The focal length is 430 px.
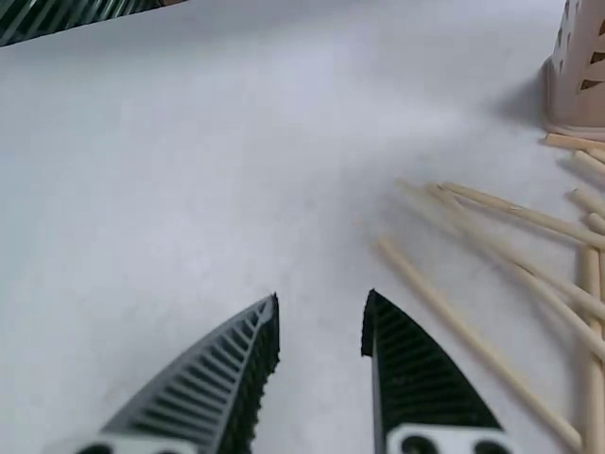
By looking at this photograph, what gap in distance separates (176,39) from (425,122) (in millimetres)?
237

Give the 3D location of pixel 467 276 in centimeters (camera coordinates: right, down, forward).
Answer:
(7.4, 2.2, 19.3)

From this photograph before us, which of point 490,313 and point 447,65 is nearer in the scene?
point 490,313

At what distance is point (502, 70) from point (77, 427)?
297mm

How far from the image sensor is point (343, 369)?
18.5 centimetres

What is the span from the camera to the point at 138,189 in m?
0.28

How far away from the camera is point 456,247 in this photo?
0.20 metres

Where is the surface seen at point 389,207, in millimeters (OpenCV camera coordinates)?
(45, -10, 222)

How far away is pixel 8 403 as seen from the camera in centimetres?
21.6

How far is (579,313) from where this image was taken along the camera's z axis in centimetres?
17.5

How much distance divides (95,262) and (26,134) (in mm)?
167

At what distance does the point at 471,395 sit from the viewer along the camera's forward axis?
90mm

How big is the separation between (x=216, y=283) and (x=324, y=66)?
0.17m

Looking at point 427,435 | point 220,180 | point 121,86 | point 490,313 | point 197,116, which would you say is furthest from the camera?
point 121,86

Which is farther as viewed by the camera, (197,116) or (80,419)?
(197,116)

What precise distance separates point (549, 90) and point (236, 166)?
0.592 feet

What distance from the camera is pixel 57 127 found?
339 mm

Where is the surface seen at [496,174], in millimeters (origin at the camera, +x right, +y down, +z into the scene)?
(99, -27, 218)

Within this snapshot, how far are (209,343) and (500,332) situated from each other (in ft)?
0.42

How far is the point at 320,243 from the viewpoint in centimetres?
22.0

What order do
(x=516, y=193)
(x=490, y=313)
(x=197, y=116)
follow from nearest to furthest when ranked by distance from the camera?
(x=490, y=313) < (x=516, y=193) < (x=197, y=116)

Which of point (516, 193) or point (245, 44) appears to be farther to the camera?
point (245, 44)

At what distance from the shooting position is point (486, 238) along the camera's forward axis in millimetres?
201
